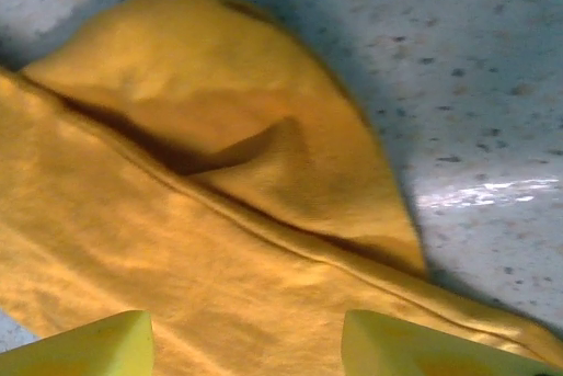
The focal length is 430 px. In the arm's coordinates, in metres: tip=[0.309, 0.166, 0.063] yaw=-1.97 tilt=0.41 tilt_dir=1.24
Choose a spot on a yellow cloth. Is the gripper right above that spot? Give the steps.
Yellow cloth: at (179, 168)
Where the gripper would land: (300, 232)
Error right in the picture ≈ -0.040 m
Error up in the picture ≈ 0.012 m
Picture right, in the arm's axes = (cos(yaw), sin(yaw)) = (cos(-1.97), sin(-1.97)) = (-0.389, -0.921)
Picture up, in the arm's axes = (-sin(yaw), cos(yaw)) = (0.921, -0.389)
Move = error right * picture right + error up * picture up = -0.040 * (-0.389, -0.921) + 0.012 * (0.921, -0.389) = (0.027, 0.032) m
Target = tip + move = (0.309, 0.166) + (0.027, 0.032) = (0.336, 0.198) m
Distance to move = sqrt(0.027^2 + 0.032^2) = 0.042 m
Lined up (within 0.02 m)? 0.042 >= 0.02, so no
